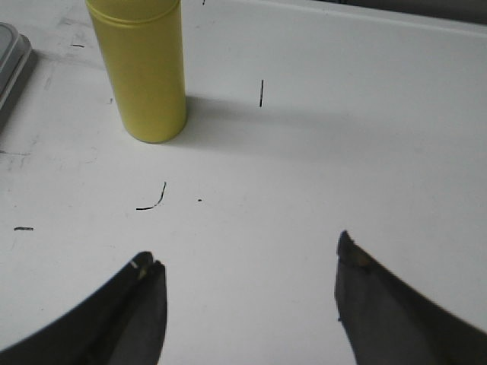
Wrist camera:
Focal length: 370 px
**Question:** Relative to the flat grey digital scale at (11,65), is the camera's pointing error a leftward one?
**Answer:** no

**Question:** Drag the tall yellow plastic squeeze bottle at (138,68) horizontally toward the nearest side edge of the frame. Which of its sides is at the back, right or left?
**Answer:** right

